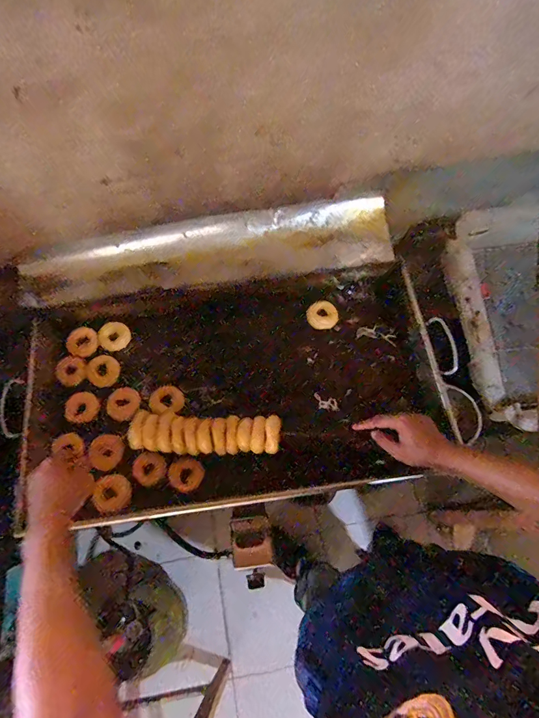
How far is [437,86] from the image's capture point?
0.654 metres

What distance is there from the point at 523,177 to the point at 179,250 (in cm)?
75.0

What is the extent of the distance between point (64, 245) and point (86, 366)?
27.2 cm

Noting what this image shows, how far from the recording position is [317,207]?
87.9 centimetres

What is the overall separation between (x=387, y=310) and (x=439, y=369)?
186mm

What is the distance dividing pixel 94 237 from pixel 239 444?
543 millimetres

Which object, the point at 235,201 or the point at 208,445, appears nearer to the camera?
the point at 208,445

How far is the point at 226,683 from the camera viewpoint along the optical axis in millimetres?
1231

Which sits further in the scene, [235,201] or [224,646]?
[224,646]

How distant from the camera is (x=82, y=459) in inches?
31.65

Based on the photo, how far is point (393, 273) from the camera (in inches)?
33.98

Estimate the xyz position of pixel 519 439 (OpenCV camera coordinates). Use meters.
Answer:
(0.499, 0.162, 0.760)

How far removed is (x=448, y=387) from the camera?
777 mm

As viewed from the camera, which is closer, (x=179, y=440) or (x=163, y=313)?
(x=179, y=440)

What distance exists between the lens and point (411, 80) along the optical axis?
0.671 m

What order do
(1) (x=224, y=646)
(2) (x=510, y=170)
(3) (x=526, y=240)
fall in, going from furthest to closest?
(1) (x=224, y=646)
(3) (x=526, y=240)
(2) (x=510, y=170)

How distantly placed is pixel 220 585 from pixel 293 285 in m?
1.247

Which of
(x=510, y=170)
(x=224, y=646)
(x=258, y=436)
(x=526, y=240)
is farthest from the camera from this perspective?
(x=224, y=646)

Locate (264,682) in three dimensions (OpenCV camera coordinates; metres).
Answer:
(-0.017, 1.110, 1.270)

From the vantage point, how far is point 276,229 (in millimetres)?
882

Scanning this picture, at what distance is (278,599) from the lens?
4.731 feet

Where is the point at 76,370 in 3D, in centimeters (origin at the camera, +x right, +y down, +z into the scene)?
(-45.4, 2.7, 88.5)

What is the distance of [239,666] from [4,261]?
4.756 ft
